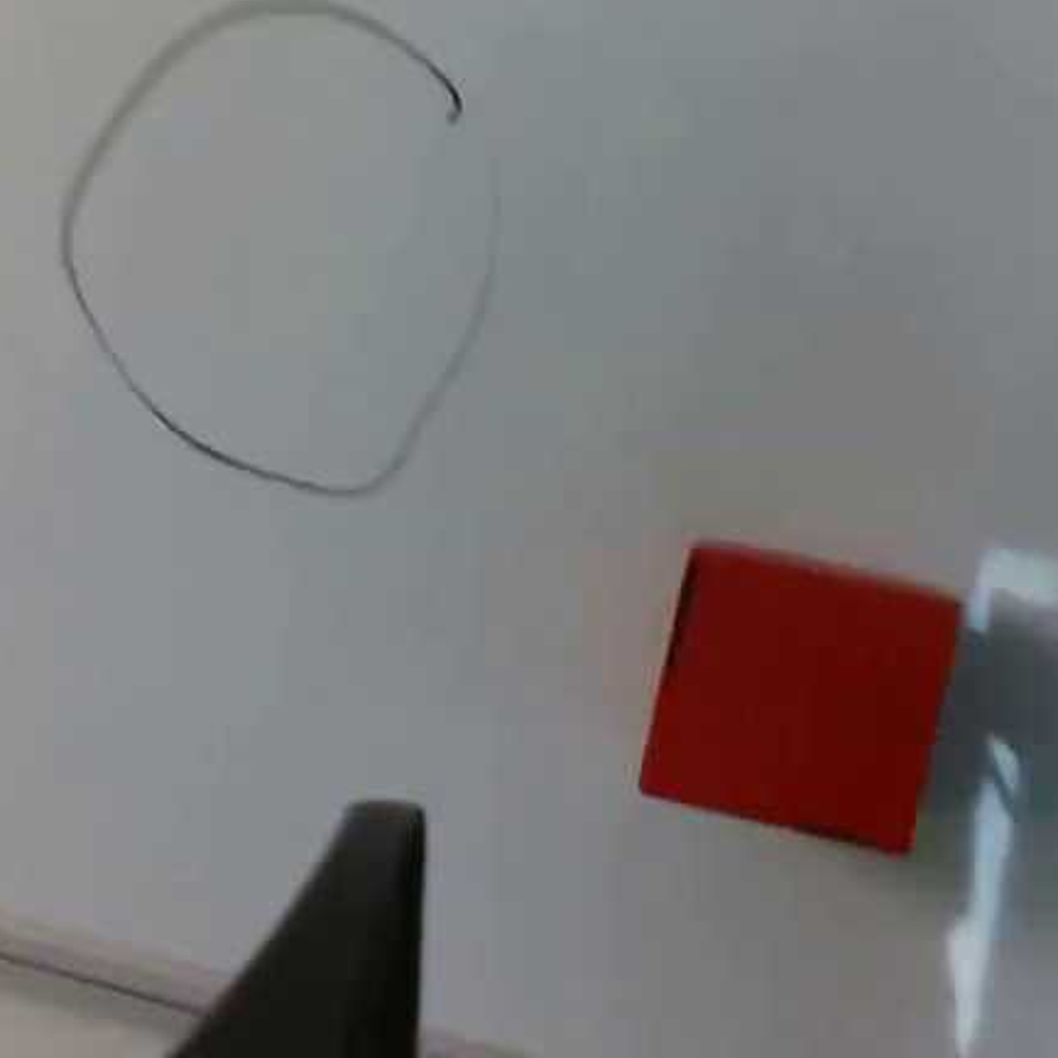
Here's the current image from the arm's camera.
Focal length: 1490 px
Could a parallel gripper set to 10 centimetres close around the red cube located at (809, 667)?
Yes.
